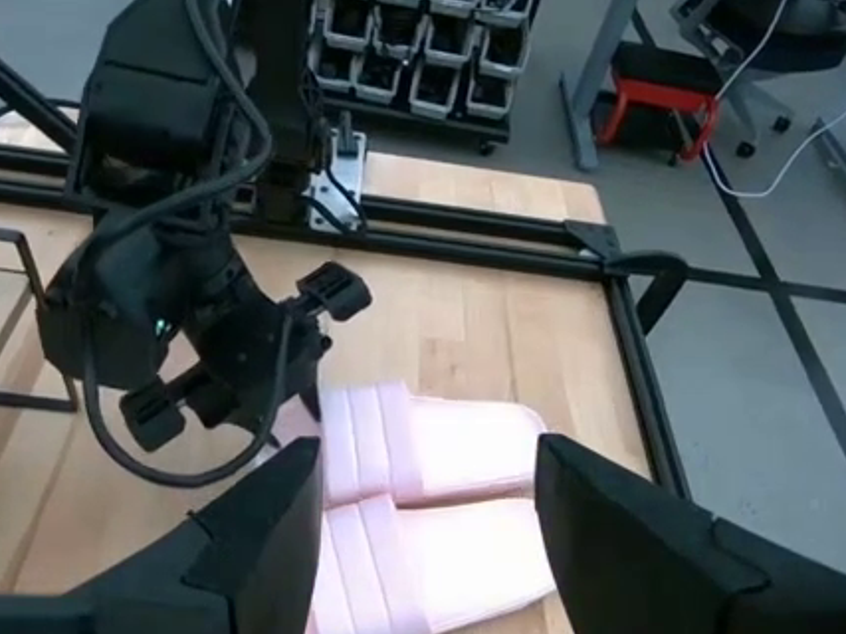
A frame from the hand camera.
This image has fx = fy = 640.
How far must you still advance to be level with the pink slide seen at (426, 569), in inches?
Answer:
approximately 10.4 inches
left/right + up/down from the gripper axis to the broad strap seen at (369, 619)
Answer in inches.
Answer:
0.4 inches to the left / 9.6 inches down
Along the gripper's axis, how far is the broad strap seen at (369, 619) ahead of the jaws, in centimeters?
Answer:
approximately 22.4 centimeters
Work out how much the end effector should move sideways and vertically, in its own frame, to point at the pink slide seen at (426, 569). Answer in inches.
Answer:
1.2 inches to the right / 9.3 inches down
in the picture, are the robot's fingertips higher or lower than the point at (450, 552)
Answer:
higher
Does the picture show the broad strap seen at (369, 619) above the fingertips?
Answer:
no
